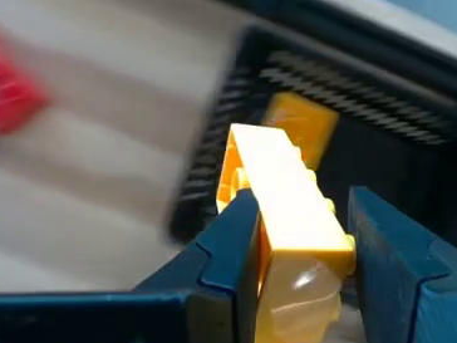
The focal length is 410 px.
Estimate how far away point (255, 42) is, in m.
0.20
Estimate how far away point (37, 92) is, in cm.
22.2
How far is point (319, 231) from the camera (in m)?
0.09
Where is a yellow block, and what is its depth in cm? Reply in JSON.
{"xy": [296, 114], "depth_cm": 24.2}
